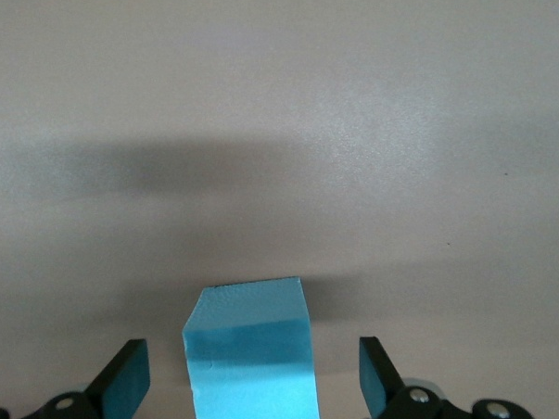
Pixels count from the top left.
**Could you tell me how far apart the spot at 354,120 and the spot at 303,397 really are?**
Looks like 0.148 metres.

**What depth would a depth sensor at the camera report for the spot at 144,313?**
0.222 metres or so.

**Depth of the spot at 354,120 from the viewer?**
Around 0.207 metres.

